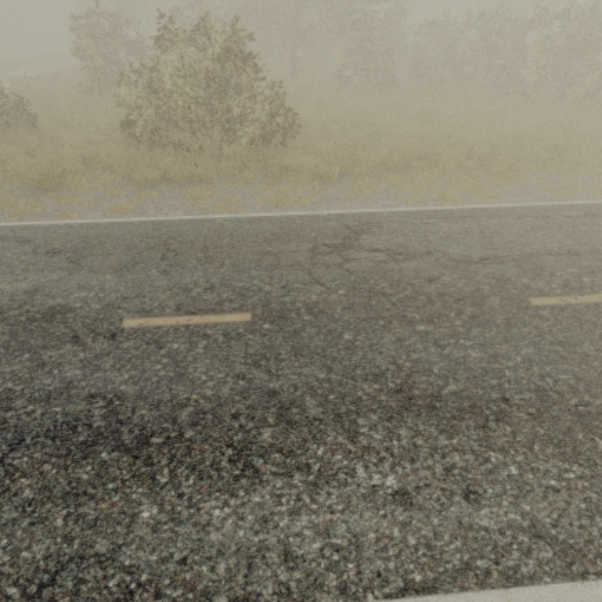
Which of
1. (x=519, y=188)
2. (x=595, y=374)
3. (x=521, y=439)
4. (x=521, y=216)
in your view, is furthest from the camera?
(x=519, y=188)

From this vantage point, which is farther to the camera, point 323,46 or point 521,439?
point 323,46

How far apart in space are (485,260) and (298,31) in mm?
17895

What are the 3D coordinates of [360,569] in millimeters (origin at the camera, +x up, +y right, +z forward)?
(-2217, 507, 3726)

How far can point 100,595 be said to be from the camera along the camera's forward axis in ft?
12.1

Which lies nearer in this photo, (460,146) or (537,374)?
(537,374)

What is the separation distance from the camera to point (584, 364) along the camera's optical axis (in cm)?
531

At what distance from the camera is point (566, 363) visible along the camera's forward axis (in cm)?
534

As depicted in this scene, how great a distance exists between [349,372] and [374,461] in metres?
1.19

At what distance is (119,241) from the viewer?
842 cm

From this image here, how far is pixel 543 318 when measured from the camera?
602cm

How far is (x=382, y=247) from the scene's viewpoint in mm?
7862

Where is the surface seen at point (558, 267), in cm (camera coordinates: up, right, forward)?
(56, 427, 706)

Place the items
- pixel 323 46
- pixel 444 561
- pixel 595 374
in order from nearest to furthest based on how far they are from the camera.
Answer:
pixel 444 561 < pixel 595 374 < pixel 323 46

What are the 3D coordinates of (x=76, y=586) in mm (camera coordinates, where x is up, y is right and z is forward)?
(-2291, -1792, 3766)

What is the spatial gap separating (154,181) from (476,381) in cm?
927

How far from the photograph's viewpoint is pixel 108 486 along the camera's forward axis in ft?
14.5

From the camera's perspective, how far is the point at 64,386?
542cm

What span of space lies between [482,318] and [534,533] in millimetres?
2898

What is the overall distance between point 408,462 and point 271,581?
1.64m

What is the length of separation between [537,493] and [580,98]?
16771 mm

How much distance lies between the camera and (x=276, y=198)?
10269 millimetres

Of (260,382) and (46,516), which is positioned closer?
(46,516)
